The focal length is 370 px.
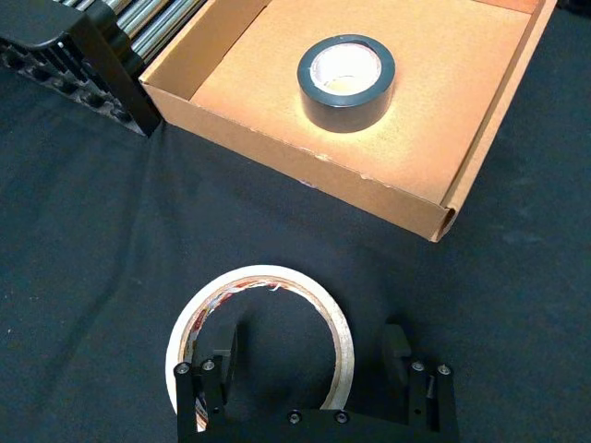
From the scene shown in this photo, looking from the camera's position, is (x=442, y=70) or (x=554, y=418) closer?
(x=554, y=418)

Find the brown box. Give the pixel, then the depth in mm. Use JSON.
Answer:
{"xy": [305, 161], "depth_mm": 199}

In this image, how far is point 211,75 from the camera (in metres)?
0.269

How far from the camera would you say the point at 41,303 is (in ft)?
0.699

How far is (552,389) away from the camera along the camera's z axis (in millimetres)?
164

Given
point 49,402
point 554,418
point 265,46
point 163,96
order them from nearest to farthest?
point 554,418, point 49,402, point 163,96, point 265,46

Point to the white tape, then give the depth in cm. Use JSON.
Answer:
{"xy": [189, 319], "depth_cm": 19.3}

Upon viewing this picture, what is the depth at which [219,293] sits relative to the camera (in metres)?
0.197

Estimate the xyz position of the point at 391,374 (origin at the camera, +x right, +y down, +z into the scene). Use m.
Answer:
(0.042, 0.066, 0.161)

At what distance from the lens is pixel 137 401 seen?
7.23 inches

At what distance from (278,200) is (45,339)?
0.154 m

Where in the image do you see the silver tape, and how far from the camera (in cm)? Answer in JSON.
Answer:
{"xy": [346, 83], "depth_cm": 24.5}

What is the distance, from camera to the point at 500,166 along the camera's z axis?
212 mm

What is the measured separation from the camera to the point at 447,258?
19.4cm

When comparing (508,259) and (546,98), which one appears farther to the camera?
(546,98)

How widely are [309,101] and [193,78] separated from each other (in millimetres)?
92

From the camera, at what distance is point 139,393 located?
18.5 cm

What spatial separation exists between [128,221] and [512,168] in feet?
0.771

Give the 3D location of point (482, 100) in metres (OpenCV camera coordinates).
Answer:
(0.118, -0.081, 0.231)

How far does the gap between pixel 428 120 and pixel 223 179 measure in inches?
5.37
